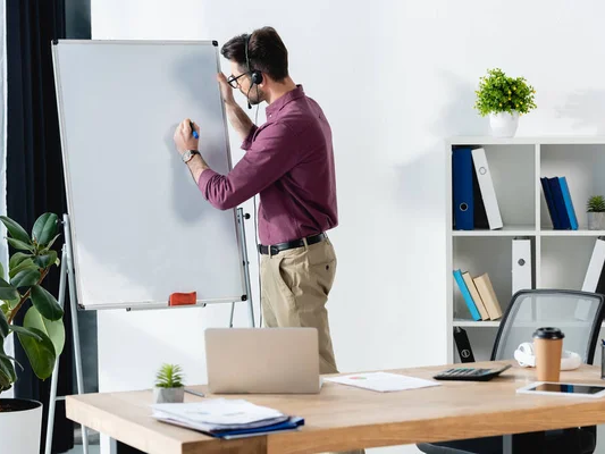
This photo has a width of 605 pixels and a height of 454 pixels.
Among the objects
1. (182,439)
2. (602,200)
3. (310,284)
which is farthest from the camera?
(602,200)

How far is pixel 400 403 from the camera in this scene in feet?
10.8

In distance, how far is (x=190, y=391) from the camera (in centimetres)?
347

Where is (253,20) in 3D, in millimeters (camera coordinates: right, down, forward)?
(-224, -944, 6948)

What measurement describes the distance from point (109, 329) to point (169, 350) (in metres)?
0.29

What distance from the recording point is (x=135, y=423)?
9.58 feet

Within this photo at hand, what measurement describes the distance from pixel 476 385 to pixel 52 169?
154 inches

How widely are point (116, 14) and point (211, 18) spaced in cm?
43

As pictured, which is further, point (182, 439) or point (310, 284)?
point (310, 284)

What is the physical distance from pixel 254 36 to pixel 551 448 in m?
1.78

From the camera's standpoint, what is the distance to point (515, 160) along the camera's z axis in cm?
683

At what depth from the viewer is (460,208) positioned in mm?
6535

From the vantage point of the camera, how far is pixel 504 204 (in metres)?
6.86

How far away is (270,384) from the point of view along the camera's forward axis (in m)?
3.41

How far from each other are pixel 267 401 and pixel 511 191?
12.2 feet

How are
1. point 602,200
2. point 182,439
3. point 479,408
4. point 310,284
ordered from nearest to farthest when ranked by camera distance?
point 182,439 < point 479,408 < point 310,284 < point 602,200

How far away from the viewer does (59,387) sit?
7.31 meters

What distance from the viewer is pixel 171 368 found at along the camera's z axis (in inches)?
127

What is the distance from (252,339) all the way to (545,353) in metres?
0.78

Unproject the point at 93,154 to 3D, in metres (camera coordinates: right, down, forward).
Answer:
(-0.74, -0.26, 5.41)

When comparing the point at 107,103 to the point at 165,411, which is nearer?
the point at 165,411

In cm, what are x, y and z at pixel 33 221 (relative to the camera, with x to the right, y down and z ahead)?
(-122, -2, 690)

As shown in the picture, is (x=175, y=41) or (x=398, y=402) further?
(x=175, y=41)
